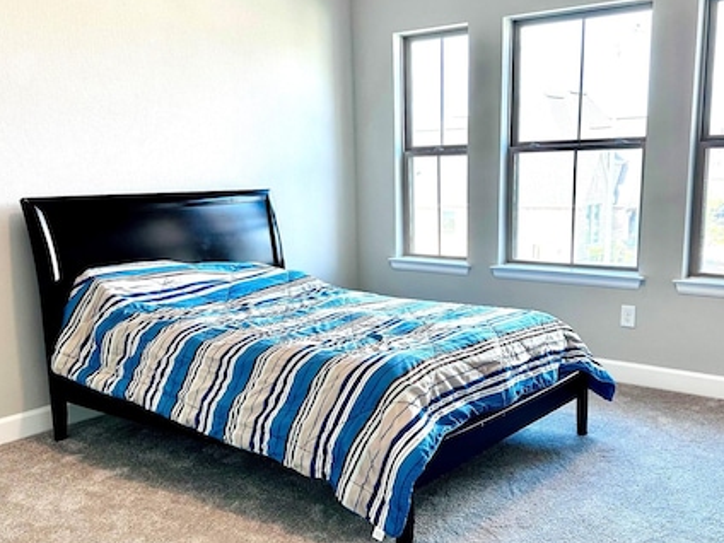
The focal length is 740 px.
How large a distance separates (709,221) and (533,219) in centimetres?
100

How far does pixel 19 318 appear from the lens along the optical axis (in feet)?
11.4

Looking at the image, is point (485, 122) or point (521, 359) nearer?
point (521, 359)

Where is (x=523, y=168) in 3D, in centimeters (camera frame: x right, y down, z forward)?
(96, -61, 443)

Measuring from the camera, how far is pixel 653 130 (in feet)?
12.6

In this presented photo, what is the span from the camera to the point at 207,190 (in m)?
4.19

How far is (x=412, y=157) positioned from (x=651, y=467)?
2.66m

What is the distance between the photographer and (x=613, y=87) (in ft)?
13.3

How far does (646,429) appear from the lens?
10.9 ft

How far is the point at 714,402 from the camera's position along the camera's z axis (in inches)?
145

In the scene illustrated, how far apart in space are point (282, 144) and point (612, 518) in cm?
300

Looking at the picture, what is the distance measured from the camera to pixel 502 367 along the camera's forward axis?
2705mm

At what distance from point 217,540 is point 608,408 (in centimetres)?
210

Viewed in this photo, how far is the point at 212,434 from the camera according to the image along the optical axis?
272 cm

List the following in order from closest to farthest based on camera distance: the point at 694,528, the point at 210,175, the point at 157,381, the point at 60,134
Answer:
1. the point at 694,528
2. the point at 157,381
3. the point at 60,134
4. the point at 210,175

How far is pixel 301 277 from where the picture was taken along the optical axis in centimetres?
392

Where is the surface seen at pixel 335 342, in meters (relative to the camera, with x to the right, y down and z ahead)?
(-0.10, 0.26, 2.73)

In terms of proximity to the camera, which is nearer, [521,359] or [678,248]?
[521,359]

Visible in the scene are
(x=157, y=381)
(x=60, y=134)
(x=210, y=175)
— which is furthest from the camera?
(x=210, y=175)

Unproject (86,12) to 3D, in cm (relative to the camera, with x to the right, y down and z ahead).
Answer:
(-129, -121, 361)

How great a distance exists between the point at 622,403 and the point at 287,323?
1817 millimetres

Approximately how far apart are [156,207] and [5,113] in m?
0.78

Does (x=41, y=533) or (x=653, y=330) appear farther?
(x=653, y=330)
